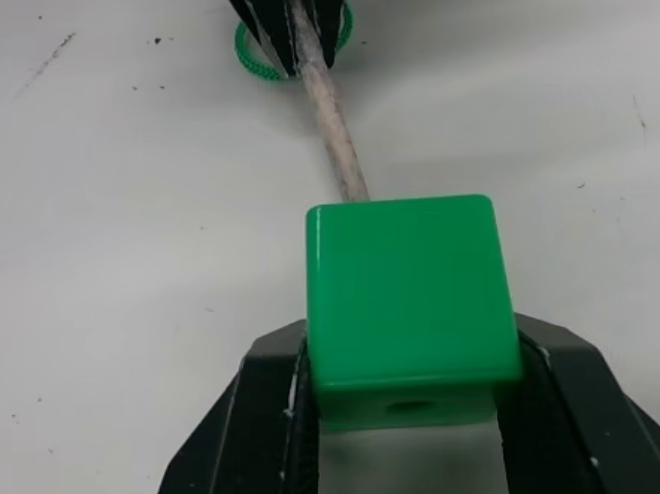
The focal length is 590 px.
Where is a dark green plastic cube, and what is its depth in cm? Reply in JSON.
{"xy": [408, 309], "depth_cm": 7.9}
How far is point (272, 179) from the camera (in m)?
0.123
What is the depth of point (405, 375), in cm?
7.5
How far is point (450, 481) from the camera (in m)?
0.091
